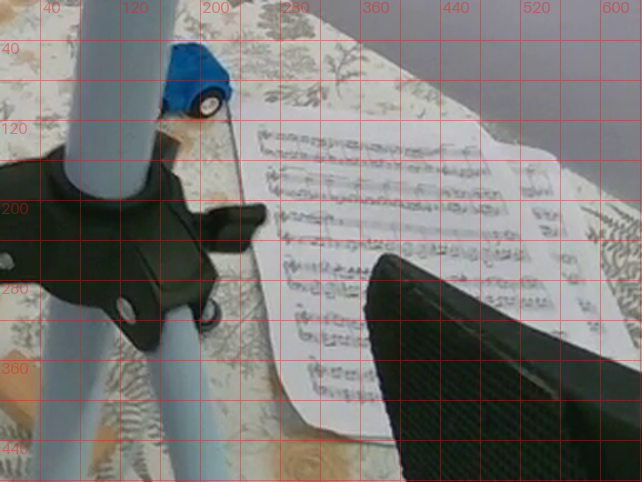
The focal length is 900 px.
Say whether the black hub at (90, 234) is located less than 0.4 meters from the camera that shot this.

Yes

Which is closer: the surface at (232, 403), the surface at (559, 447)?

Should be the surface at (559, 447).

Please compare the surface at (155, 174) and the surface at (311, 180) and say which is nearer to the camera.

the surface at (155, 174)

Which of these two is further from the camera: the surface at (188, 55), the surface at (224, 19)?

The surface at (224, 19) lies farther out.

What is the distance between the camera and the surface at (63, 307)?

Close to 0.221 meters.

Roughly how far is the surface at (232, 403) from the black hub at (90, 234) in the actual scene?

~0.319 meters

